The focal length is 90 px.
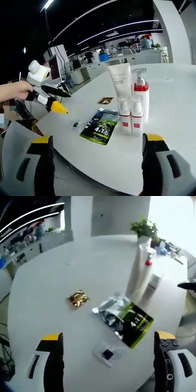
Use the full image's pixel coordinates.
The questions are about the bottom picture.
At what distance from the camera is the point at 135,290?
0.255 m

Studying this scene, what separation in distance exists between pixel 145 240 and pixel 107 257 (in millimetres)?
623

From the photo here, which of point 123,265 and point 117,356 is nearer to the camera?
point 117,356

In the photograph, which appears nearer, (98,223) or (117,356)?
(117,356)

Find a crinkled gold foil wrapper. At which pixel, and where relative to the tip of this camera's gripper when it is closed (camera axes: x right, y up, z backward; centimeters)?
[77, 298], offset (-7.8, 3.8, -16.9)

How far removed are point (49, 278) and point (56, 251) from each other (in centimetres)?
46.2

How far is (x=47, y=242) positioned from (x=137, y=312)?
1182mm

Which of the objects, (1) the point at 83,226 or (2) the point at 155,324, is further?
(1) the point at 83,226

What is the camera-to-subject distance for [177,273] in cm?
41.4

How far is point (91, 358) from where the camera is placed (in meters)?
0.167

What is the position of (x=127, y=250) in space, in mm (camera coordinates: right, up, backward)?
(229, 351, -601)

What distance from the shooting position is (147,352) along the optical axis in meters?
0.160

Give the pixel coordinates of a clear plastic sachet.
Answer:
(107, 352)

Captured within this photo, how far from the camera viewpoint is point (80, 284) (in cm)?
33.8

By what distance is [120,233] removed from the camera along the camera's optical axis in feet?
6.704

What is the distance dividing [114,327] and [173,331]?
20.9 centimetres

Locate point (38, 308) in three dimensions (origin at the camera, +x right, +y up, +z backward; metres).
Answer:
(-0.230, -0.051, -0.269)

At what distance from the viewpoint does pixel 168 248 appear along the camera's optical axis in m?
0.732

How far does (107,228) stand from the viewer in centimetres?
193.5
